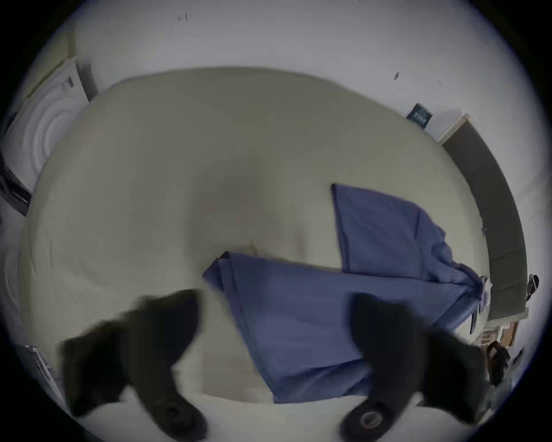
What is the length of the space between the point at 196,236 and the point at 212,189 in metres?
0.067

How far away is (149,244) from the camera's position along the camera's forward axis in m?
0.161

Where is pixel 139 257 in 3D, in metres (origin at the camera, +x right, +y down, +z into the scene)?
(-0.168, 0.045, 0.152)

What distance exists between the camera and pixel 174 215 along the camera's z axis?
7.12 inches

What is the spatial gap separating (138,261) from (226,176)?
0.537 ft

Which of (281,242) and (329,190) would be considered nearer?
(281,242)

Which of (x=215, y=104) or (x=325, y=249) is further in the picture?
(x=215, y=104)

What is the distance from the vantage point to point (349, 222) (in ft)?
0.731

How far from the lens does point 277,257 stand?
184 mm

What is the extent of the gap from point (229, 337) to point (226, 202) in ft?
0.525

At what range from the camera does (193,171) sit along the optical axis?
8.25 inches

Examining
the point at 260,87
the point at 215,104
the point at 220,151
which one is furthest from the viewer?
the point at 260,87

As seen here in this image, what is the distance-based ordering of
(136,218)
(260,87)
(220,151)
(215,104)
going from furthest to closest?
(260,87) > (215,104) > (220,151) > (136,218)

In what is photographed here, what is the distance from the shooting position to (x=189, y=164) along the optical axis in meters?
0.213

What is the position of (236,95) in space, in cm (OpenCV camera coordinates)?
(-9.9, -30.9, 31.5)

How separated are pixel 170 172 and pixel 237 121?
0.528ft

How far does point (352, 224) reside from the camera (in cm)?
22.3

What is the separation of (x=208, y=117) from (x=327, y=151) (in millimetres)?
245

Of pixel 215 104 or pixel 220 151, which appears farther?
pixel 215 104

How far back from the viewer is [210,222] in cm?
18.7

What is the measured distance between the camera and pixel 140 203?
6.93 inches

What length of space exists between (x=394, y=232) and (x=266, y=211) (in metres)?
0.208

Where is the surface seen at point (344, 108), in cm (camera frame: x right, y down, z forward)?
(20.9, -34.4, 39.1)
